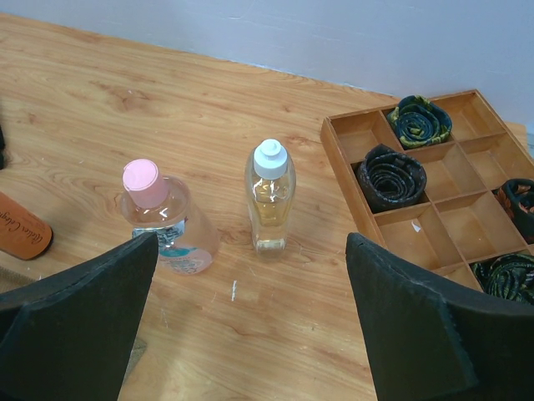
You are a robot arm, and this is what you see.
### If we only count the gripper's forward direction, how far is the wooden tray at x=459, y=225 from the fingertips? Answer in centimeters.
About 18.2 cm along the axis.

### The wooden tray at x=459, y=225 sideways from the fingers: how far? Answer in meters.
Roughly 0.280 m to the right for the wooden tray at x=459, y=225.

